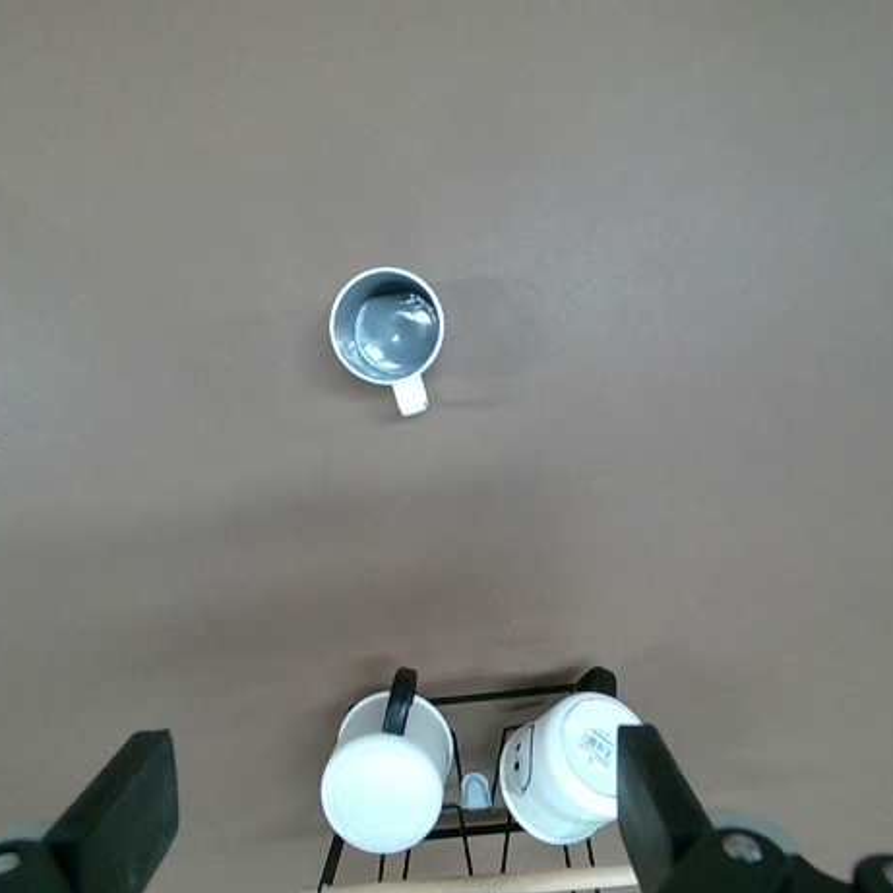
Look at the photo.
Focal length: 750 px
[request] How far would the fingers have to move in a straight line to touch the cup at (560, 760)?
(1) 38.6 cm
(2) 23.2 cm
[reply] 1
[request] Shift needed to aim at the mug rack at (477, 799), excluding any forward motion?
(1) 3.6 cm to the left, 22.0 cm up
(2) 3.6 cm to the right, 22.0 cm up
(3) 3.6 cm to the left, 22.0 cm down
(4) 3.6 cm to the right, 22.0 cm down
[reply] 4
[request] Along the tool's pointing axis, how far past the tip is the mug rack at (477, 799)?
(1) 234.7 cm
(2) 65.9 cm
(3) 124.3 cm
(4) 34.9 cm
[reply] 4
